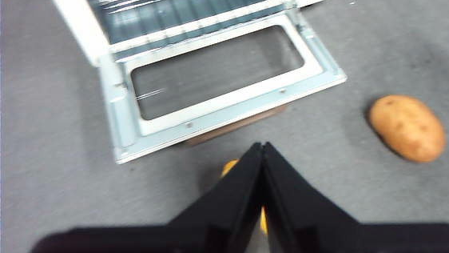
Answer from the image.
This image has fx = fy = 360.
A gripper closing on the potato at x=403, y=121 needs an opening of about 6.4cm.
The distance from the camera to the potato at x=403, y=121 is 42.2cm.
